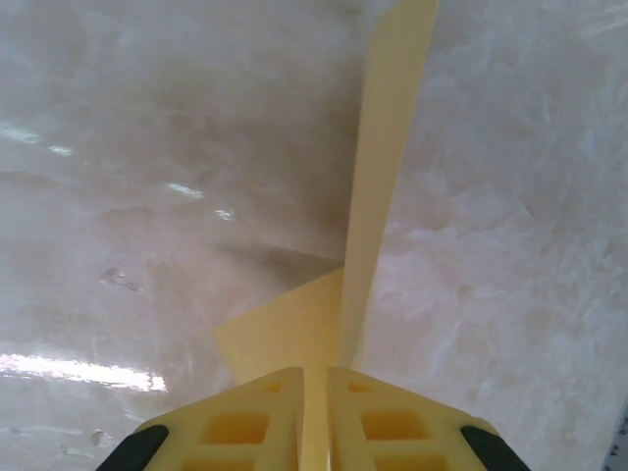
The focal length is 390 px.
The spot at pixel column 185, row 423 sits 6.5 cm from the camera.
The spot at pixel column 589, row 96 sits 25.3 cm from the camera.
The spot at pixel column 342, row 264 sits 19.4 cm from the camera.
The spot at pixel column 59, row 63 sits 12.9 cm from the camera.
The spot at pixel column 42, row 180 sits 13.3 cm from the camera.
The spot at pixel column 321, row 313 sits 18.4 cm from the camera.
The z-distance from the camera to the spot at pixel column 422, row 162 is 20.3 cm.
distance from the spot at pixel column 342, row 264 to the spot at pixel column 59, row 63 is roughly 14.0 cm
